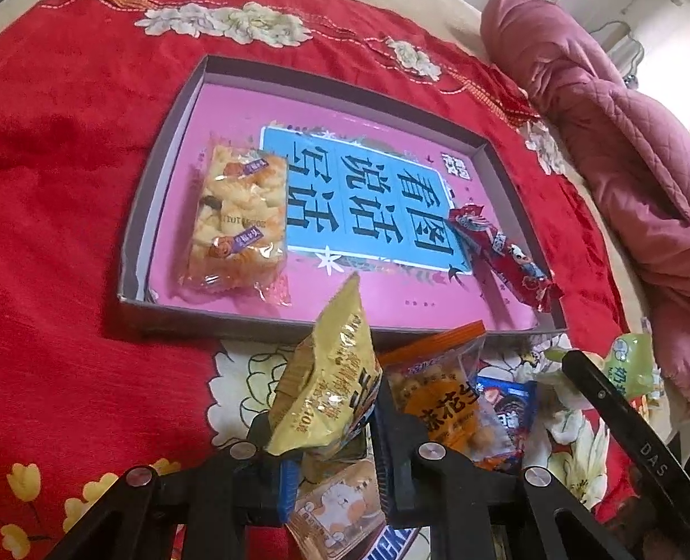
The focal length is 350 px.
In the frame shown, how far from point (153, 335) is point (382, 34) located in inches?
20.00

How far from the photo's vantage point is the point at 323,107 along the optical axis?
0.289m

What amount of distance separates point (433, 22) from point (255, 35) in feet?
1.937

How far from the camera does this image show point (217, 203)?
16.2 cm

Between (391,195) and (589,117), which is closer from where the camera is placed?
(391,195)

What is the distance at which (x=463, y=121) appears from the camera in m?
0.394

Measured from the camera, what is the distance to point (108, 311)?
5.56 inches

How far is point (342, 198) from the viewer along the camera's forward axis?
9.46 inches

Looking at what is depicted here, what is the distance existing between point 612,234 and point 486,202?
1.463 ft

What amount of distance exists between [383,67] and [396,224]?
0.841ft

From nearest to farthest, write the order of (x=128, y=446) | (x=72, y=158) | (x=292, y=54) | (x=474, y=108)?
(x=128, y=446) → (x=72, y=158) → (x=292, y=54) → (x=474, y=108)

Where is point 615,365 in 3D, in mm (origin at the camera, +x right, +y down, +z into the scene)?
(191, 58, 184)

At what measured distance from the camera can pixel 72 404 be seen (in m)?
0.110

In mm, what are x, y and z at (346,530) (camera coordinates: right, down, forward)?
(1, 97, 109)

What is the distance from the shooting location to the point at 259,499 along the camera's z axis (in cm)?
6.3

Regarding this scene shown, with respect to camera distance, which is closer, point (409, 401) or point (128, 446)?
point (128, 446)

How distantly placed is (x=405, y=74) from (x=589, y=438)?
18.07 inches

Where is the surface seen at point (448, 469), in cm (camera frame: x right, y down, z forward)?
(2.3, 4.2, 6.7)

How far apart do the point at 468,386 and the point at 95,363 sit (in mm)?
181

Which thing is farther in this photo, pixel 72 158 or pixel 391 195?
pixel 391 195

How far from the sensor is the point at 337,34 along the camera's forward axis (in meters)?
0.369

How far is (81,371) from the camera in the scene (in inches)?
4.71

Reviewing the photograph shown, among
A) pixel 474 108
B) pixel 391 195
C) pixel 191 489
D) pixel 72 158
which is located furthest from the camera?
pixel 474 108
